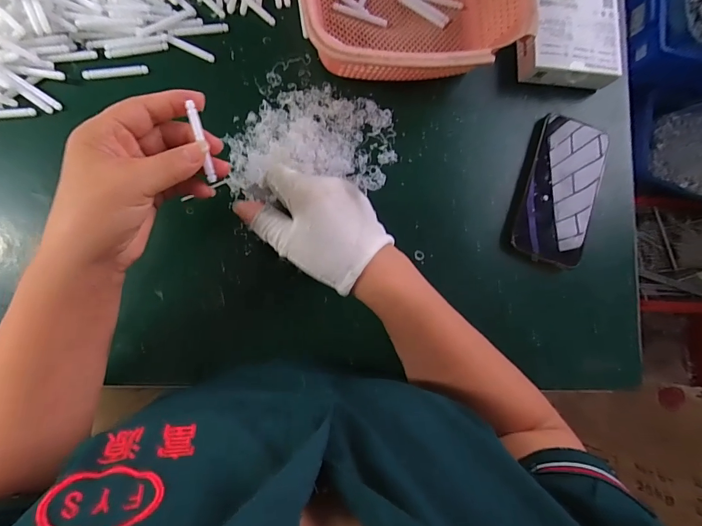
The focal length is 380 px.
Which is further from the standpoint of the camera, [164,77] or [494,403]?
[164,77]

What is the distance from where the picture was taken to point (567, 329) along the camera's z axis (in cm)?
40.6

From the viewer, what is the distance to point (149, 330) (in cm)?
33.4

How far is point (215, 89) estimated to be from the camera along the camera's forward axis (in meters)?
0.368

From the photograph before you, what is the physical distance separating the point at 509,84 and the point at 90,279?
448 millimetres

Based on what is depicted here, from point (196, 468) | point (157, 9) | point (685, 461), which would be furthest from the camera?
point (685, 461)

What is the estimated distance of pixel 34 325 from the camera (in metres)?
0.220

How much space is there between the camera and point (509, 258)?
0.405m

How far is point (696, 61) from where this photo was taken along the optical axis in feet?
3.166

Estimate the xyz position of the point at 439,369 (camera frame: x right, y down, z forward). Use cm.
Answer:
(7.0, 8.6, 31.0)

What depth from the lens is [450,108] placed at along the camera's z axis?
1.349 ft

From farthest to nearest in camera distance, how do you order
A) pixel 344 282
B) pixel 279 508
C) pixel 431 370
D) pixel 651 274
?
pixel 651 274
pixel 431 370
pixel 344 282
pixel 279 508

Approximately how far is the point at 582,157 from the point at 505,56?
13.9 centimetres

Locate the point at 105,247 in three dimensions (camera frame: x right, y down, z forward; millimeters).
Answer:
(-158, -10, 229)

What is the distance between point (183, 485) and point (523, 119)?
0.451 meters

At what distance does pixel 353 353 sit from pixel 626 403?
2.352ft

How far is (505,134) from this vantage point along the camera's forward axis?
419 mm

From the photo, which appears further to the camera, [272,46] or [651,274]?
[651,274]

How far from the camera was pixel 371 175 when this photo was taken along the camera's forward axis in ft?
1.253

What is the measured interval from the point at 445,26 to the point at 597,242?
0.277 m

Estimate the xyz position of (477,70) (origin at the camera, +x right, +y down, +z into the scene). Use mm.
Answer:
(137, -212, 423)

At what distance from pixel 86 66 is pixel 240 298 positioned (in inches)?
10.59

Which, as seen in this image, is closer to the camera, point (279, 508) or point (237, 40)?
point (279, 508)
